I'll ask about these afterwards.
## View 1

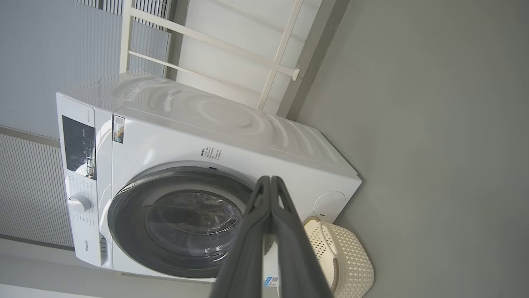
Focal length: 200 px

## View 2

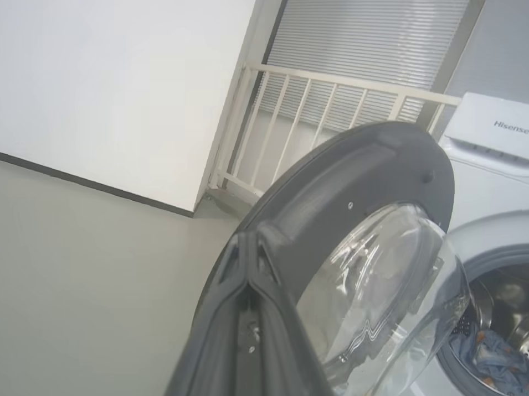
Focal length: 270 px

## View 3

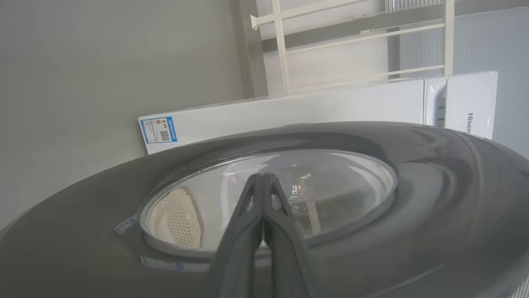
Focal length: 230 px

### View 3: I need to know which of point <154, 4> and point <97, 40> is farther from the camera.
Point <154, 4>

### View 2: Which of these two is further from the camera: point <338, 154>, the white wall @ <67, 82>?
The white wall @ <67, 82>

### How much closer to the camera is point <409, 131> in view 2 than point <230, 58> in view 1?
84.8 cm

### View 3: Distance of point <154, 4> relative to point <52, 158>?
About 49.6 cm

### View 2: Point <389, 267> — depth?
About 26.2 cm

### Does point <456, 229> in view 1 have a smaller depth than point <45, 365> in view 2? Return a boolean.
True

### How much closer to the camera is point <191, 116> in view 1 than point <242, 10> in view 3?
41.5 cm

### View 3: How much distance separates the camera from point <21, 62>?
About 38.2 cm

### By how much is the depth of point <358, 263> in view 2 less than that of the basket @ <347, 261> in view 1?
20.2 cm

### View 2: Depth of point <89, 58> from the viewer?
About 125.8 cm

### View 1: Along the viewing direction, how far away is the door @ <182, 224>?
About 62.2 cm

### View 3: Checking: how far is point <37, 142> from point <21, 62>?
About 14.4 cm

